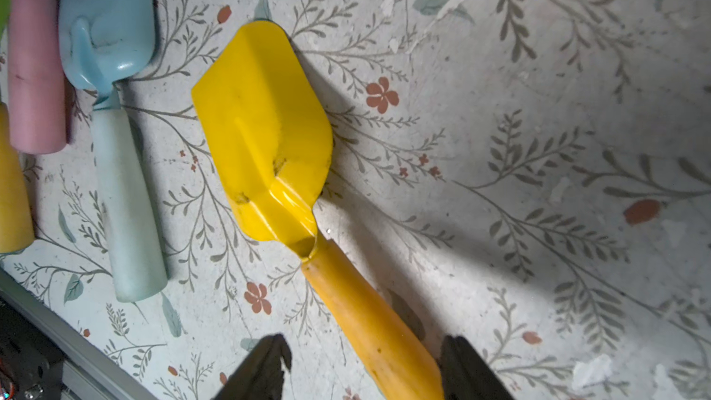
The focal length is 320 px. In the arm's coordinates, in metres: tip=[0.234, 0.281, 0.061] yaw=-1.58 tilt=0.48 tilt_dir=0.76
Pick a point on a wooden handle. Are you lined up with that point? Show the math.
Wooden handle: at (400, 364)
Spot straight below the gripper: (408, 276)
Gap right in the picture ≈ 0.003 m
Gap up in the picture ≈ -0.022 m
Picture right, in the arm's axes = (cos(yaw), sin(yaw)) = (cos(-1.58), sin(-1.58)) = (-0.009, -1.000)
Picture up, in the arm's axes = (-sin(yaw), cos(yaw)) = (1.000, -0.009)
Move = gap right × picture right + gap up × picture up = 0.003 × (-0.009, -1.000) + (-0.022) × (1.000, -0.009) = (-0.022, -0.003) m
Target = tip + move = (0.234, 0.281) + (-0.022, -0.003) = (0.212, 0.278) m
Length of the move = √((-0.022)² + (-0.003)²) = 0.022 m
Lined up (within 0.02 m)? 0.022 ≥ 0.02, so no
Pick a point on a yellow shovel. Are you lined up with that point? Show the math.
Yellow shovel: at (265, 124)
Spot straight below the gripper: (408, 276)
Gap right in the picture ≈ -0.054 m
Gap up in the picture ≈ 0.065 m
Picture right, in the arm's axes = (cos(yaw), sin(yaw)) = (cos(-1.58), sin(-1.58)) = (-0.009, -1.000)
Picture up, in the arm's axes = (-sin(yaw), cos(yaw)) = (1.000, -0.009)
Move = gap right × picture right + gap up × picture up = -0.054 × (-0.009, -1.000) + 0.065 × (1.000, -0.009) = (0.065, 0.053) m
Target = tip + move = (0.234, 0.281) + (0.065, 0.053) = (0.299, 0.334) m
Length of the move = √(0.065² + 0.053²) = 0.084 m
Lined up (within 0.02 m)? 0.084 ≥ 0.02, so no
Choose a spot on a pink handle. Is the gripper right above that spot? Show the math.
Pink handle: at (36, 82)
Spot straight below the gripper: (408, 276)
Gap right in the picture ≈ -0.218 m
Gap up in the picture ≈ 0.086 m
Picture right, in the arm's axes = (cos(yaw), sin(yaw)) = (cos(-1.58), sin(-1.58)) = (-0.009, -1.000)
Picture up, in the arm's axes = (-sin(yaw), cos(yaw)) = (1.000, -0.009)
Move = gap right × picture right + gap up × picture up = -0.218 × (-0.009, -1.000) + 0.086 × (1.000, -0.009) = (0.088, 0.217) m
Target = tip + move = (0.234, 0.281) + (0.088, 0.217) = (0.322, 0.498) m
Length of the move = √(0.088² + 0.217²) = 0.234 m
Lined up (within 0.02 m)? 0.234 ≥ 0.02, so no
